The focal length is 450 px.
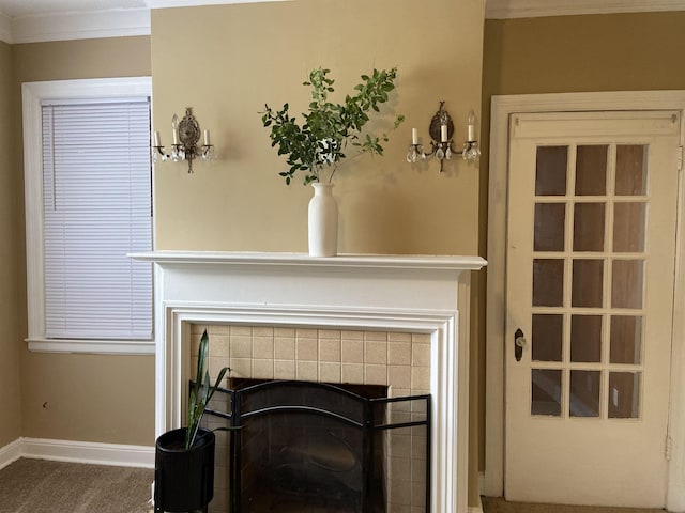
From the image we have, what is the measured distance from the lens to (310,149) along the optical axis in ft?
6.13

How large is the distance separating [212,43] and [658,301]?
250cm

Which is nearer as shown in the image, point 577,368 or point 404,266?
point 404,266

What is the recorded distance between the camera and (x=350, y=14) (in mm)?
2002

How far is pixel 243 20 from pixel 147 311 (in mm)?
1652

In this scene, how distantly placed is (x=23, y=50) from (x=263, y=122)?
1706mm

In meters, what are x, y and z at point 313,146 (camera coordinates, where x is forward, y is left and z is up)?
(1.87, 0.12, 0.45)

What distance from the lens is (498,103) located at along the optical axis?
2277mm

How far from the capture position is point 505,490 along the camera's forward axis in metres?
2.37

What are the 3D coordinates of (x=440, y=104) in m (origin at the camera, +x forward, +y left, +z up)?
(1.97, -0.43, 0.66)

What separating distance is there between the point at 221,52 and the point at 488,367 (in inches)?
80.0

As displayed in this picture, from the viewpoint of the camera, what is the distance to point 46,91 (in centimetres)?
259

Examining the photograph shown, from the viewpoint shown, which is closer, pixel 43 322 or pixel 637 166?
pixel 637 166

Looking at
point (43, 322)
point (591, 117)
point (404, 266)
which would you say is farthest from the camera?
point (43, 322)

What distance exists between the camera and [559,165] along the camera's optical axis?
90.0 inches

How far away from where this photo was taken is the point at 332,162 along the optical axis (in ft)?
6.50

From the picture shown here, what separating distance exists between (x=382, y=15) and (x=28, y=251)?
7.74ft

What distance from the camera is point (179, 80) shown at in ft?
6.97

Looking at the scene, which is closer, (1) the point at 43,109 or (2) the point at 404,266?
(2) the point at 404,266

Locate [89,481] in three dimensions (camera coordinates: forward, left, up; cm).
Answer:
(249, 139, -124)

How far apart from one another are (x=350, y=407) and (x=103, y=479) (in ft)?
5.15

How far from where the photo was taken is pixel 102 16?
8.15 feet

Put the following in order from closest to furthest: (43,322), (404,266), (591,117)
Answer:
(404,266) → (591,117) → (43,322)
